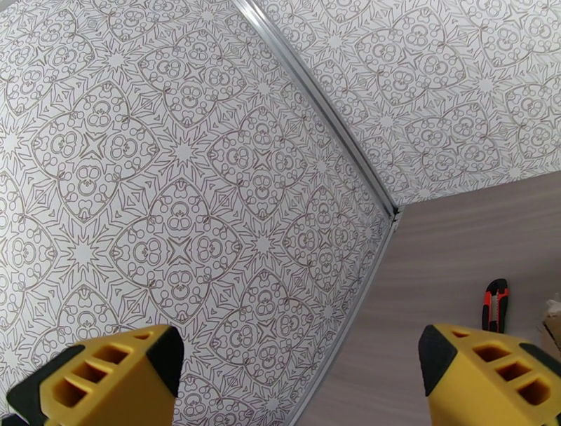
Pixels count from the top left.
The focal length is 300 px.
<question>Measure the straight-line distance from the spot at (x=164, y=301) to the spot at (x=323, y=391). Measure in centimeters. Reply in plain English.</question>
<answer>The spot at (x=323, y=391) lies at a distance from the spot at (x=164, y=301) of about 30.0 cm.</answer>
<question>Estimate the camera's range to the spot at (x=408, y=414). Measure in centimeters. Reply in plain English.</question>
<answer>The spot at (x=408, y=414) appears at a camera distance of 29.8 cm.</answer>
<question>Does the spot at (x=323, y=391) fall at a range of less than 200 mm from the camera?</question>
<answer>no</answer>
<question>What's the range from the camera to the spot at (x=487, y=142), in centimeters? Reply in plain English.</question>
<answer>The camera sees the spot at (x=487, y=142) at a depth of 50.1 cm.</answer>
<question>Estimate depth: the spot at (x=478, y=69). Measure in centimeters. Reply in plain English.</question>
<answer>The range from the camera to the spot at (x=478, y=69) is 42.0 cm.</answer>
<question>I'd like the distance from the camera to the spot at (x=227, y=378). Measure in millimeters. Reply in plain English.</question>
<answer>In this image, the depth of the spot at (x=227, y=378) is roughly 415 mm.</answer>
